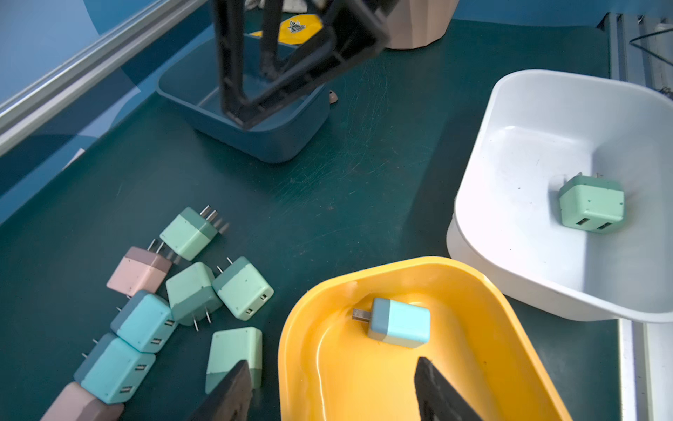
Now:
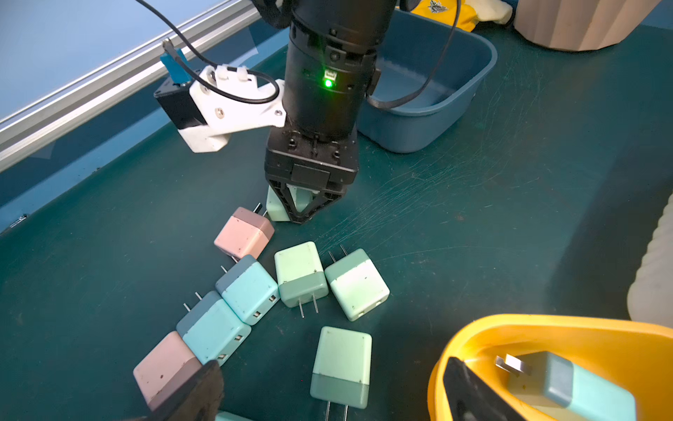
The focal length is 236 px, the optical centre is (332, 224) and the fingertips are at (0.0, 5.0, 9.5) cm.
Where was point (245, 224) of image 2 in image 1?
[137, 262]
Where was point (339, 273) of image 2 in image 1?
[222, 282]
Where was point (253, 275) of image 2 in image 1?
[146, 307]
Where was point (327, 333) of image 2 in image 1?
[216, 337]
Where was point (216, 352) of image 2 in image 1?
[116, 387]
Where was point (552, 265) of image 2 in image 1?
[399, 228]
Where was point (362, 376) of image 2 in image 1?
[248, 363]
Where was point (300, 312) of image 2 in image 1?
[195, 326]
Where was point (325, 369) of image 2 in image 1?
[215, 367]
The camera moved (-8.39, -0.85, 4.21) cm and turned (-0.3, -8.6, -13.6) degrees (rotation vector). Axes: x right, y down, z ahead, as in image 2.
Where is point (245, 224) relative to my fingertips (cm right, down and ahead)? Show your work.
In image 1: (137, 262)
Lens distortion: small
Corrected for the turn = (137, 262) rotated by (0.3, 8.6, 13.6) degrees = (187, 219)
Parallax in x = 187 - 245 = -58 px
Pixels from centre = 187 - 332 = -145 px
Depth = (focal length * move right - pixels from centre * move ahead) / parallax = (236 * (-8.39) - (-145) * 4.21) / (-58) = (-1980.04 - (-610.45)) / (-58) = -1369.59 / (-58) = 23.6 cm
Right of the camera = (x - centre x) * depth / focal length = (245 - 332) * 23.6 / 236 = -8.7 cm
Down from the camera = (y - centre y) * depth / focal length = (224 - 224) * 23.6 / 236 = 0.0 cm
Offset = (right, down, depth) - fingertips = (-8.7, 0.0, 23.6) - (0.0, 5.0, 9.5) = (-8.7, -5.0, 14.1) cm
Between the fingers? no
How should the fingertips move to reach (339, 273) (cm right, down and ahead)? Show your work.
In image 1: (222, 282)
Lens distortion: small
Corrected for the turn = (222, 282) rotated by (0.3, 8.6, 13.6) degrees = (253, 256)
Parallax in x = 253 - 339 = -86 px
Pixels from centre = 253 - 332 = -79 px
Depth = (focal length * move right - pixels from centre * move ahead) / parallax = (236 * (-8.39) - (-79) * 4.21) / (-86) = (-1980.04 - (-332.59)) / (-86) = -1647.45 / (-86) = 19.2 cm
Right of the camera ≈ 0.5 cm
Down from the camera ≈ 3.7 cm
Offset = (right, down, depth) - fingertips = (0.5, 3.7, 19.2) - (0.0, 5.0, 9.5) = (0.5, -1.3, 9.7) cm
Between the fingers? no
